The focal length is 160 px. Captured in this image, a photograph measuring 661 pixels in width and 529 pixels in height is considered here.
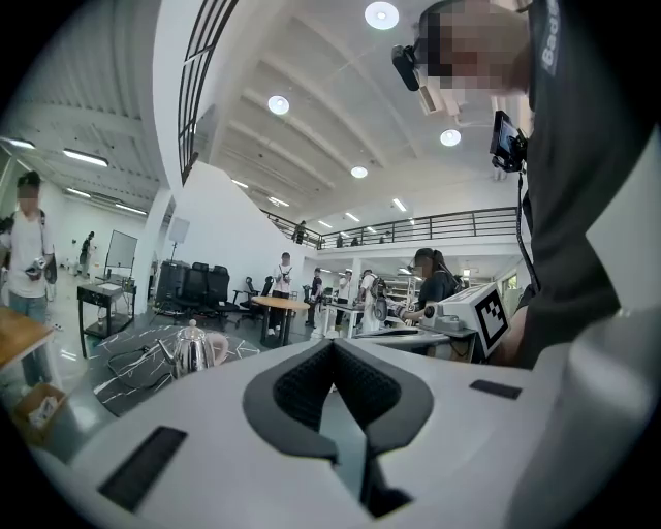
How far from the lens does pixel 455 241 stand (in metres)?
3.450

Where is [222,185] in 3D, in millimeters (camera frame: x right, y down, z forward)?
(-2874, -2071, 3421)

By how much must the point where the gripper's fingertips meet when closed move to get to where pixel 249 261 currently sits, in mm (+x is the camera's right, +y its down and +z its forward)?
(-2198, -82, 3830)

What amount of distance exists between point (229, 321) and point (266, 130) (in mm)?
6370

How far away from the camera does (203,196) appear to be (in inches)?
122.46

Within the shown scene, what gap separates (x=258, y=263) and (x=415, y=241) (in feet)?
14.862

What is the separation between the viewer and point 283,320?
104.92 inches

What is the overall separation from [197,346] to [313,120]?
6.219m

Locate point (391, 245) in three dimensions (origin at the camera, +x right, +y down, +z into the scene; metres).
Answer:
(1.918, -0.550, 4.658)

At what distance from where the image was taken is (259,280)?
4122 millimetres

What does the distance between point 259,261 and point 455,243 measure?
17.612 ft

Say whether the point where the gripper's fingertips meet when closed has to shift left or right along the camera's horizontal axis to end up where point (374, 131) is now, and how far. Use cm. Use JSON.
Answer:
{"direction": "right", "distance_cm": 143.1}

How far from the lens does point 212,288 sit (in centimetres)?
257.0

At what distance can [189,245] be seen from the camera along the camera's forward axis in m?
2.905

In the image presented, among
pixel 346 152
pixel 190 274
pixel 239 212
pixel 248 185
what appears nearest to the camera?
pixel 190 274

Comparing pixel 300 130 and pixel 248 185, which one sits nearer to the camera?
pixel 300 130

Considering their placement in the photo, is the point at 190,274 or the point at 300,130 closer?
the point at 190,274

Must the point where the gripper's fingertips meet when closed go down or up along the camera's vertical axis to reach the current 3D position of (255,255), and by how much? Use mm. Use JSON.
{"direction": "up", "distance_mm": 256}

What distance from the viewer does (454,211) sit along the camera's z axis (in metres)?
3.904

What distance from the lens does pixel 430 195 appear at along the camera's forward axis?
4.678m

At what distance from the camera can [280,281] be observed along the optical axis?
3.301 metres

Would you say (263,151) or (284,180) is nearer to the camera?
(263,151)

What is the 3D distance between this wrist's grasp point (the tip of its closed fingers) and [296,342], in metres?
3.085

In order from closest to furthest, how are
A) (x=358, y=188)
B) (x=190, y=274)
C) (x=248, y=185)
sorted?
(x=190, y=274) → (x=358, y=188) → (x=248, y=185)

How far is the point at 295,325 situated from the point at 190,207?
13.065 ft

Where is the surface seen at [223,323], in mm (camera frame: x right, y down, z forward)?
(-2137, 1222, 2650)

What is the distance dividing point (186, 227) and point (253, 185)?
6573 mm
